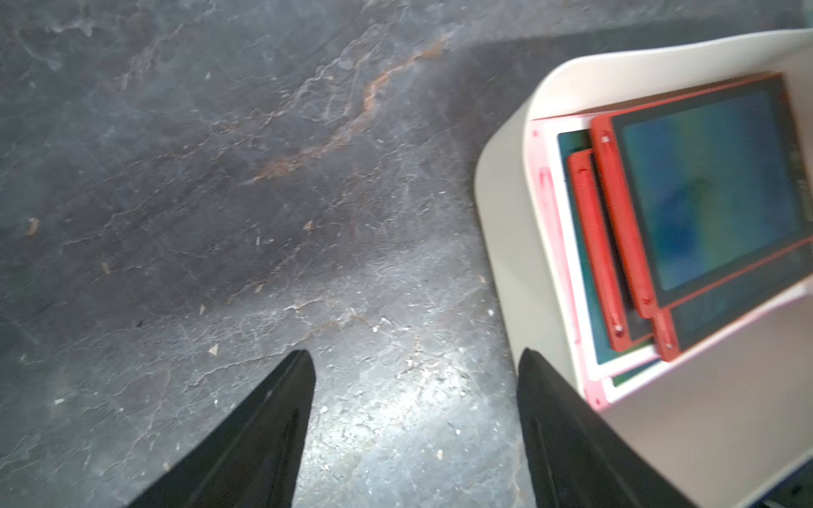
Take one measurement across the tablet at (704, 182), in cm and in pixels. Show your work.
Physical span ≈ 16.6 cm
Edges: (683, 95), (738, 316)
Span in pixels = √((738 - 683)² + (316 - 95)²) = 228 px
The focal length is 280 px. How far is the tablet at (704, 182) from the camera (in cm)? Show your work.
Depth = focal length × physical span / span in pixels = 280 × 16.6 / 228 = 20.4 cm
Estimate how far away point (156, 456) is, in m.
0.155
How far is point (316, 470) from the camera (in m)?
0.173
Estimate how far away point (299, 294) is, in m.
0.182
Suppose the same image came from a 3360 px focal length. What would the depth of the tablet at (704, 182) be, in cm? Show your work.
Depth = focal length × physical span / span in pixels = 3360 × 16.6 / 228 = 244.6 cm
